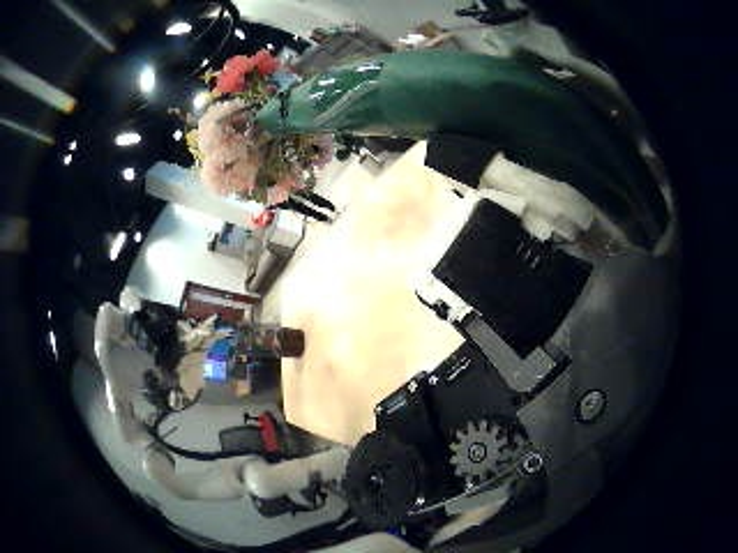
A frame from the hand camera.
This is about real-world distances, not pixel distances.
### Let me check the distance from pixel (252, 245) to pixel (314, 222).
Roughly 1.92 m.

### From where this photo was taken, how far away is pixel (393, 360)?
0.34 m or so.

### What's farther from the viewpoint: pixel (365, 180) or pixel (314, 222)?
Pixel (314, 222) is more distant.

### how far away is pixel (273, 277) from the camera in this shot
Estimated at 3.70 m.

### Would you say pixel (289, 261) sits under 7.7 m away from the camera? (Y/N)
Y

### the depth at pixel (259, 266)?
It's about 3.46 m away.

